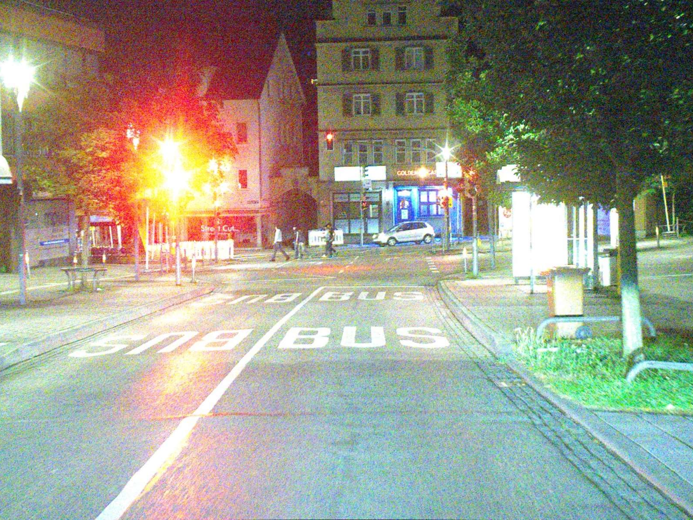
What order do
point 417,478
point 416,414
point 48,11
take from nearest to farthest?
1. point 417,478
2. point 416,414
3. point 48,11

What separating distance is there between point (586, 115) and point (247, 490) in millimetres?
7564

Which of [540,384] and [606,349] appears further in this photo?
[606,349]

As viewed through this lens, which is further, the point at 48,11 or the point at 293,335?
the point at 48,11

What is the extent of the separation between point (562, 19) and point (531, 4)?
1300 mm

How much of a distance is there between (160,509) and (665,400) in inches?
211

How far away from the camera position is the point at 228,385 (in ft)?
50.0

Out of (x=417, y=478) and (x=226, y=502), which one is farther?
(x=417, y=478)

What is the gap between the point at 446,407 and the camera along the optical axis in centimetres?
1297

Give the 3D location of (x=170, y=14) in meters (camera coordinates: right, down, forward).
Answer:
(-8.46, -11.72, 71.36)

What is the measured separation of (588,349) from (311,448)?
22.4 ft

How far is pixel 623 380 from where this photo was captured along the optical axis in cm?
1362

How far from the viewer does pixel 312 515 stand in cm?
818

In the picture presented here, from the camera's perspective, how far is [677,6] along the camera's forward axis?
1312 centimetres

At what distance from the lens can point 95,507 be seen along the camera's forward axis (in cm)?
847

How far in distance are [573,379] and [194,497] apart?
21.2 ft

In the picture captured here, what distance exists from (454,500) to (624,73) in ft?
22.3

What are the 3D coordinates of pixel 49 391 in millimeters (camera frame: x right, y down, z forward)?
(-3123, 1371, 15613)

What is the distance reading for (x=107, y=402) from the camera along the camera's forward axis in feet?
46.1

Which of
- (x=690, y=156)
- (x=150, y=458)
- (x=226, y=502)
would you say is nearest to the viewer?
(x=226, y=502)

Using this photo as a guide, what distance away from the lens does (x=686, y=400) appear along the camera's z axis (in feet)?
39.8

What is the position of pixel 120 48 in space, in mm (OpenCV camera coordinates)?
(-10622, -9868, 69643)

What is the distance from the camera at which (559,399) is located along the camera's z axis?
13.3m
